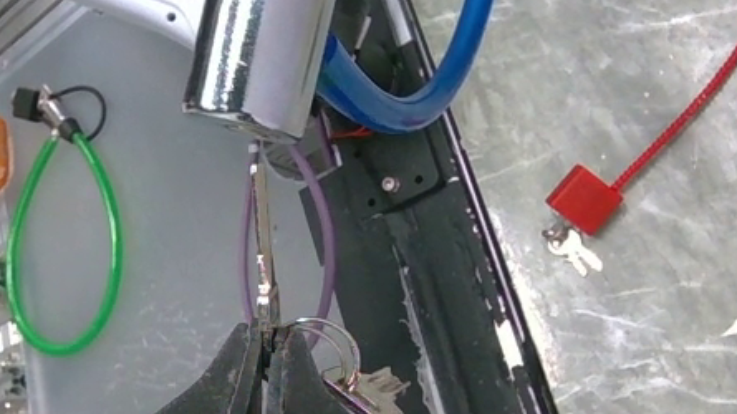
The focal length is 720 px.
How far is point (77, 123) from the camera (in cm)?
74.2
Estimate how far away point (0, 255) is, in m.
0.79
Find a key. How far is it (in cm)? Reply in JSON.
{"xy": [565, 242], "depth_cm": 45.6}
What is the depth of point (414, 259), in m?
0.51
